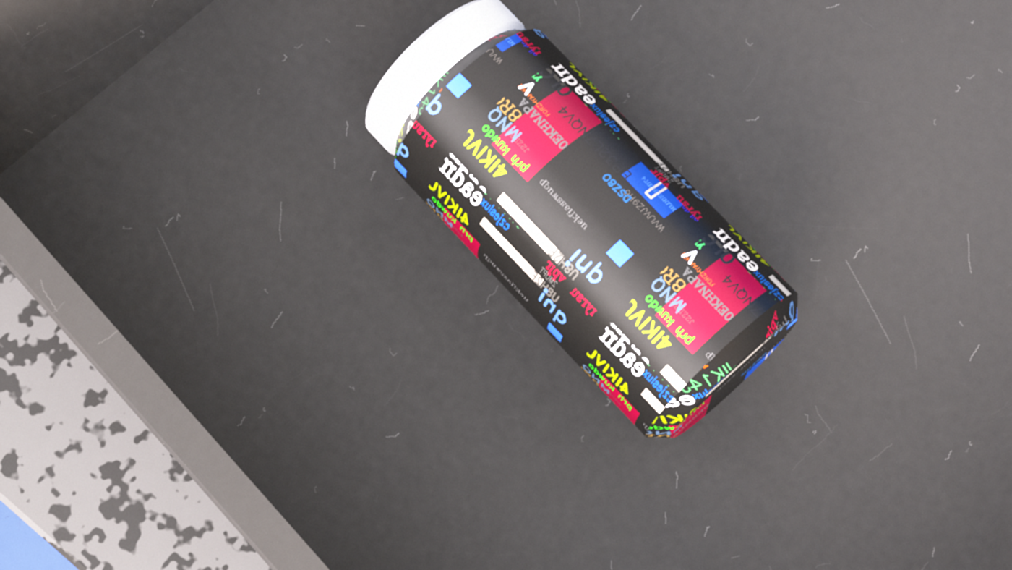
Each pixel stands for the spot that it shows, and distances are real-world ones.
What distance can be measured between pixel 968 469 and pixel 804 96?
0.145m

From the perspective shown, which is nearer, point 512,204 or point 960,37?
point 512,204

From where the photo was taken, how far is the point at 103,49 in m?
0.733

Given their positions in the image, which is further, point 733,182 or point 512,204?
point 733,182

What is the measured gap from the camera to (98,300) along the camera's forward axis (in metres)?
0.738

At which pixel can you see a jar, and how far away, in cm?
(580, 217), 67.4 cm

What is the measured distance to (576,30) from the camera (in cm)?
76.5

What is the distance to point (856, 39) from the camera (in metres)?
0.763

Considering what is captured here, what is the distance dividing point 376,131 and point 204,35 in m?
0.092

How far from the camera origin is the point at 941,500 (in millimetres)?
717

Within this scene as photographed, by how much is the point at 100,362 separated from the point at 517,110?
0.162 meters

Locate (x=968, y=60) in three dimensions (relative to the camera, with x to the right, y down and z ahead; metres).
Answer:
(0.168, -0.081, 0.761)

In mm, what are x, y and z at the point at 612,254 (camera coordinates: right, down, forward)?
(34, -10, 671)

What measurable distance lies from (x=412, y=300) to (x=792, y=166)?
0.144 meters

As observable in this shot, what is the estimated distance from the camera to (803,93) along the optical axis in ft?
2.486

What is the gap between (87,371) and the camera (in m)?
0.734

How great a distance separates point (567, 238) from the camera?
0.675m
